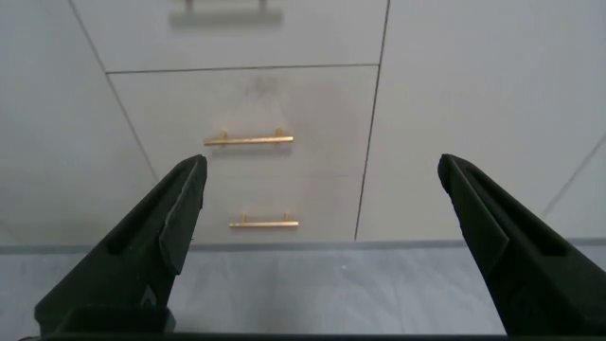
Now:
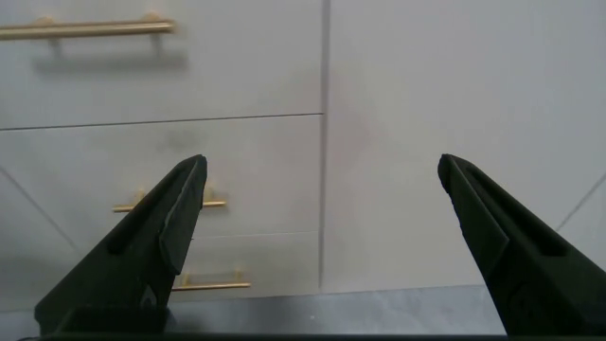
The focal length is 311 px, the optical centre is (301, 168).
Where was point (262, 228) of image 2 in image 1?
[314, 170]
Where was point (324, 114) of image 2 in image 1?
[379, 66]
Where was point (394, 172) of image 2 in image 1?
[428, 118]
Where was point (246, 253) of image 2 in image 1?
[297, 195]
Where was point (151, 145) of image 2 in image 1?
[240, 88]
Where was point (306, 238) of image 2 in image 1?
[349, 181]
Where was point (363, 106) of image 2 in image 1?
[408, 56]
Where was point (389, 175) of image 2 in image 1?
[424, 121]
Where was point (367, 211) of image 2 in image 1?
[403, 156]
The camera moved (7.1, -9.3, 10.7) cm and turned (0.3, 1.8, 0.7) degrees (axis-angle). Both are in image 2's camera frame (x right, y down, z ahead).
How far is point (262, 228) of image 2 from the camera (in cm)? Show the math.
Same point in image 1: (314, 170)
Lens distortion: small
Without the rotation = (314, 170) rotated by (-0.3, -1.8, -0.7) degrees = (304, 172)
Disparity in y = 172 - 228 = -56 px
Pixels from centre = 172 - 168 = 4 px
Depth = (focal length * move down - pixels from centre * move ahead) / disparity = (311 * (-9.3) - 4 * 10.7) / (-56) = (-2892.3 - 42.8) / (-56) = -2935.1 / (-56) = 52.4 cm
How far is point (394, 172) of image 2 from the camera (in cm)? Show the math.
Same point in image 1: (428, 118)
Lens distortion: small
Without the rotation = (428, 118) rotated by (-0.3, -1.8, -0.7) degrees = (416, 119)
Disparity in y = 119 - 172 = -53 px
Pixels from centre = 119 - 168 = -49 px
Depth = (focal length * move down - pixels from centre * move ahead) / disparity = (311 * (-9.3) - (-49) * 10.7) / (-53) = (-2892.3 - (-524.3)) / (-53) = -2368 / (-53) = 44.7 cm
